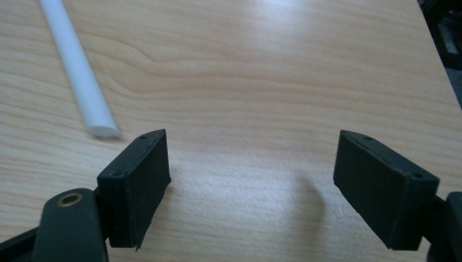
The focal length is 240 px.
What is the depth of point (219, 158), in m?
0.118
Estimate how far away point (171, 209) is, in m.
0.104
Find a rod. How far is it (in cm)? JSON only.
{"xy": [82, 76], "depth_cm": 12.5}
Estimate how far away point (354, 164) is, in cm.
8.4
